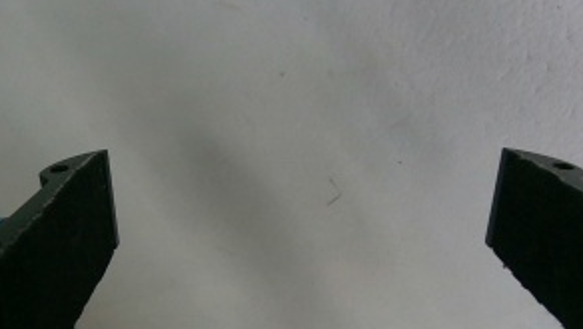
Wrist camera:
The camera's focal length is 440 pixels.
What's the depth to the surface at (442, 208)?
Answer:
It's roughly 133 mm from the lens.
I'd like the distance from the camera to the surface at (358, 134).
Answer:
That's 124 mm.
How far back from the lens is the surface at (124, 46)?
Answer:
That's 110 mm.
